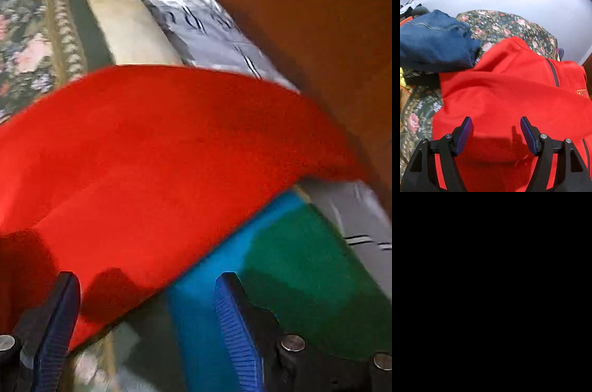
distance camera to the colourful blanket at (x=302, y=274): 12 centimetres
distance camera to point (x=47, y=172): 15 centimetres
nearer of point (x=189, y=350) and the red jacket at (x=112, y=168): point (x=189, y=350)
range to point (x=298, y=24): 70 centimetres
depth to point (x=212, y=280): 12 centimetres
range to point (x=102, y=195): 14 centimetres
